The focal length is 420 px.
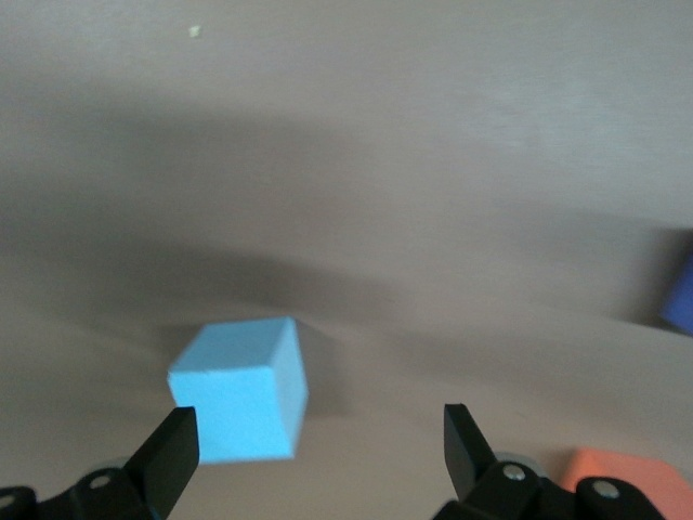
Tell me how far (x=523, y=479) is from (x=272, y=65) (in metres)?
0.223

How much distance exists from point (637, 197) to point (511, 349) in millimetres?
118

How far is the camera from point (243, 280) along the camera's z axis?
0.886 ft

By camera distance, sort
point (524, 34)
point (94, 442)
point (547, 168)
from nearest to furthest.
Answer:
1. point (524, 34)
2. point (547, 168)
3. point (94, 442)

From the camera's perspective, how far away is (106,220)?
263 mm

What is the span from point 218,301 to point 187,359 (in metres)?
0.052

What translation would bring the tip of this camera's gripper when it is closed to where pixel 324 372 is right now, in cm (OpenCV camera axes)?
(-0.6, 1.6, 12.5)

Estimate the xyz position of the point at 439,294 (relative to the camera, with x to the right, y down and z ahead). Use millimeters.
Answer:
(57, 21, 266)

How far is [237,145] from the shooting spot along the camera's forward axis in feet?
0.802

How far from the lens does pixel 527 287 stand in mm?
262

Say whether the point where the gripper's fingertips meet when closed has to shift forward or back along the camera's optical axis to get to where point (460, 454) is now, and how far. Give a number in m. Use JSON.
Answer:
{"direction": "back", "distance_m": 0.038}

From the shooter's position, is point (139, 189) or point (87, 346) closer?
point (139, 189)

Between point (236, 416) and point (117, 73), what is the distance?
20.2 centimetres

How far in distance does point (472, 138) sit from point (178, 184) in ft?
0.577

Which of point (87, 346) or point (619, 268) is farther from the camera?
point (87, 346)

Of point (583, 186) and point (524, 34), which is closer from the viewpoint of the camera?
point (524, 34)

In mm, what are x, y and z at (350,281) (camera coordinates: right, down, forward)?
(1, 12, 267)

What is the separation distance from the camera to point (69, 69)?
0.773 feet

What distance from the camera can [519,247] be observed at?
0.254m

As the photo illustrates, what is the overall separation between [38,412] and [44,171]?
0.184 metres

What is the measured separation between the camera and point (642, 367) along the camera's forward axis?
0.275 metres

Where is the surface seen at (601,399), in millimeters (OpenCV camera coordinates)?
(173, 94, 284)

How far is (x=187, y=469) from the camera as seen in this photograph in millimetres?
140

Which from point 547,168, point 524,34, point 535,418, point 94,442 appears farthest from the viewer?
point 94,442

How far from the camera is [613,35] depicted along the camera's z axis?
0.217m

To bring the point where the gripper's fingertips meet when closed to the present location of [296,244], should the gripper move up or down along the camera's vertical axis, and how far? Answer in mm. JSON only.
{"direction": "up", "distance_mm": 71}

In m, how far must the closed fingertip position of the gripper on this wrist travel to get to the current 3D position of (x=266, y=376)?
0.059
